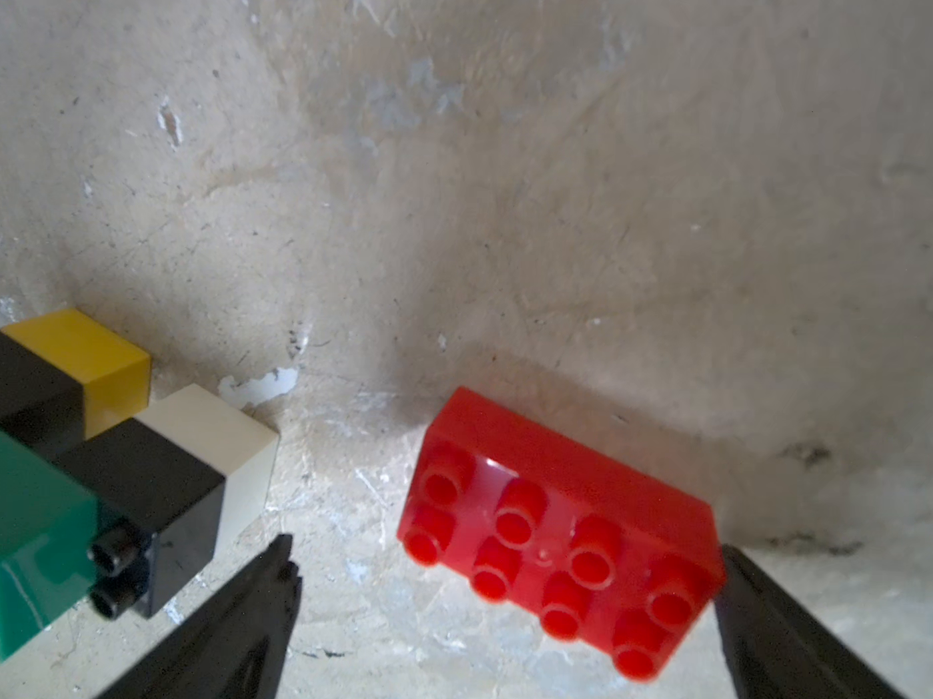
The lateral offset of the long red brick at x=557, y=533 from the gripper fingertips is 1.2 centimeters to the right.
